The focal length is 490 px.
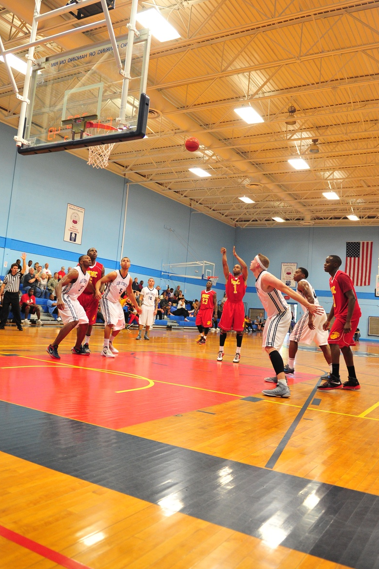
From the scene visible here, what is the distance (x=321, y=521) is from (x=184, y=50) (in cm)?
1347

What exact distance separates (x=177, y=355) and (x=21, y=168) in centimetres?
1184

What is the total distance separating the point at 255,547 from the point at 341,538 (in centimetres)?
46

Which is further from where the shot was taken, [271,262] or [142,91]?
[271,262]

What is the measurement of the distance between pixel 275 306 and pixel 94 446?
12.1ft

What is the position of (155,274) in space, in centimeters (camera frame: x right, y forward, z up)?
(-190, 2704, 60)

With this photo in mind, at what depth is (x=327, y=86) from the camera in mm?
14201

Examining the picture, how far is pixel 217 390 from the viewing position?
242 inches

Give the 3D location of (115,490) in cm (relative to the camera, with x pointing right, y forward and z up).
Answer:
(-39, 259, -107)

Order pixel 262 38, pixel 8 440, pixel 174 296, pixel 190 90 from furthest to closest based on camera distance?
pixel 174 296 → pixel 190 90 → pixel 262 38 → pixel 8 440

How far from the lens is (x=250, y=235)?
35.1 m

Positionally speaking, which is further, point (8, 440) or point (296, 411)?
point (296, 411)

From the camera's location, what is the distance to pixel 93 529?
2.14m

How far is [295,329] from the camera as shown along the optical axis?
27.4 ft

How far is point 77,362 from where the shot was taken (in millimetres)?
7508

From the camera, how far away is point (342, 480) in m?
3.14

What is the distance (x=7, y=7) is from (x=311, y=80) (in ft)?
30.0

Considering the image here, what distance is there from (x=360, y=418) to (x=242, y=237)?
3078 centimetres

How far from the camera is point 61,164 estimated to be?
2037cm

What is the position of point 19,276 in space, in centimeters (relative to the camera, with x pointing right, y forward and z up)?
(-474, 1340, 24)

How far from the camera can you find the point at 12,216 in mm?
18304

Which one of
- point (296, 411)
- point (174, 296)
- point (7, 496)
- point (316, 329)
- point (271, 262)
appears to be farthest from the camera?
point (271, 262)
